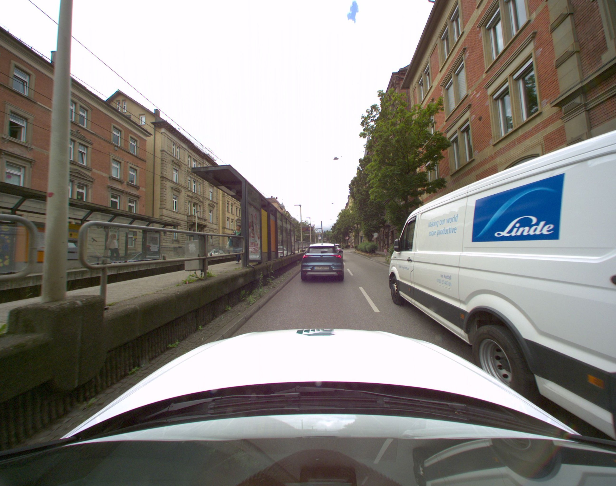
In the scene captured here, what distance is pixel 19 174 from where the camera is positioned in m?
15.8

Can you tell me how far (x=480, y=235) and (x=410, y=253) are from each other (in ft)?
7.12

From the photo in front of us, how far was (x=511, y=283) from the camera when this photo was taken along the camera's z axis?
82.4 inches

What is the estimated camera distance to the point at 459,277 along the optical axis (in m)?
2.88

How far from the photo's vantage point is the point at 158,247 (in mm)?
16264

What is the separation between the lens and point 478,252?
259 cm

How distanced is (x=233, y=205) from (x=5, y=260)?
145 feet

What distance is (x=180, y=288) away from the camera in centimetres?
347

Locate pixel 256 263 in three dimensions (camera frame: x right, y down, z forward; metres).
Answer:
(-1.90, 0.75, 7.89)

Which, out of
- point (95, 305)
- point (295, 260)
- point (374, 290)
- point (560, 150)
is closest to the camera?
point (560, 150)

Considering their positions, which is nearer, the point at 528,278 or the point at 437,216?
the point at 528,278

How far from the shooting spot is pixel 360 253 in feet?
103

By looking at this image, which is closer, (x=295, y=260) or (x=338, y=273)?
(x=338, y=273)

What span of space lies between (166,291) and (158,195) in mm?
32055

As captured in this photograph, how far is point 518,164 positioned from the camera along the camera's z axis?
7.06ft

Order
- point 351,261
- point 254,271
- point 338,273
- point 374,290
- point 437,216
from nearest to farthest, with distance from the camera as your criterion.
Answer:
point 437,216, point 254,271, point 374,290, point 338,273, point 351,261

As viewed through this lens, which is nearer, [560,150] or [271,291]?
[560,150]

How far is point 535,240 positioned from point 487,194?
813mm

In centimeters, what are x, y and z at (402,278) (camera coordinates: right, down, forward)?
(205, 82, 522)

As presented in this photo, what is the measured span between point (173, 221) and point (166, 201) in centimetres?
266

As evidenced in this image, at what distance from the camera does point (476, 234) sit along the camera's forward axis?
2651 millimetres

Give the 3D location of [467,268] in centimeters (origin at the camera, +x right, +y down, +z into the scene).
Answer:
(185, 32, 275)

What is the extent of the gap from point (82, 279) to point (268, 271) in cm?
884
